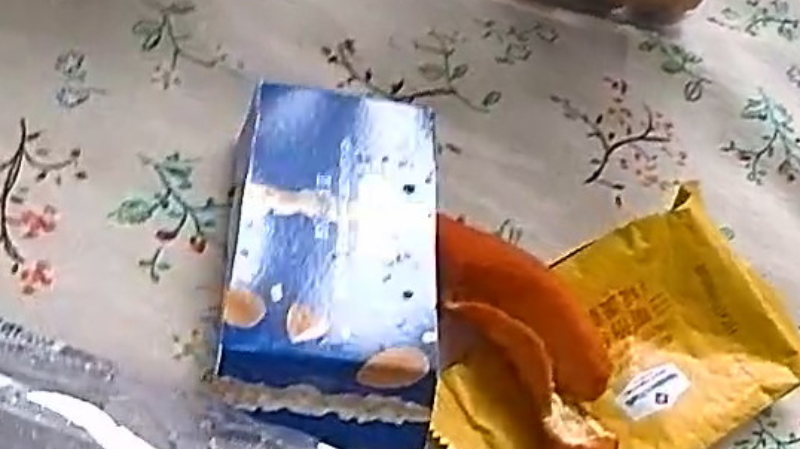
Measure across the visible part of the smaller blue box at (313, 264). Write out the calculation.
Actual size ≈ 5.7 cm
Opposite edges: (225, 254), (439, 280)
Size in the image = √((439 - 225)² + (280 - 254)²) = 216 px
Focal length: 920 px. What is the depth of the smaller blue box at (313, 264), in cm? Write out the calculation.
Distance from the camera = focal length · actual size / size in the image = 920 · 5.7 / 216 = 24.3 cm
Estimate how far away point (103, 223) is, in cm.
25.0
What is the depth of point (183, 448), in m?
0.176
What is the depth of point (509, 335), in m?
0.246
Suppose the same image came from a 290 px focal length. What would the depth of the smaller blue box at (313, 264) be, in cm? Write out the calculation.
Distance from the camera = focal length · actual size / size in the image = 290 · 5.7 / 216 = 7.7 cm
